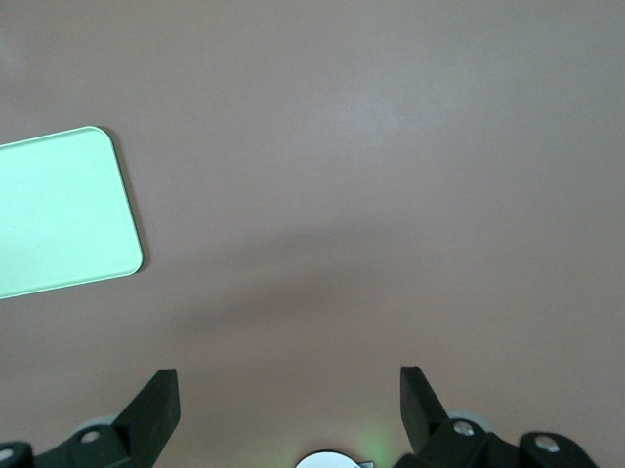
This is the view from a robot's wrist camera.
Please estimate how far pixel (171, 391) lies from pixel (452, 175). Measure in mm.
Straight line: 582 millimetres.
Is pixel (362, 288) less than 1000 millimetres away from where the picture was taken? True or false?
true
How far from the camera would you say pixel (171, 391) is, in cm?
Its depth is about 14.3 centimetres.
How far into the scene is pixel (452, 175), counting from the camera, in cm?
62.5 centimetres.
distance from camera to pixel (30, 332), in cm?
Close to 72.5 centimetres.
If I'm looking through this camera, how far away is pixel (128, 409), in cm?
About 11.8 centimetres.
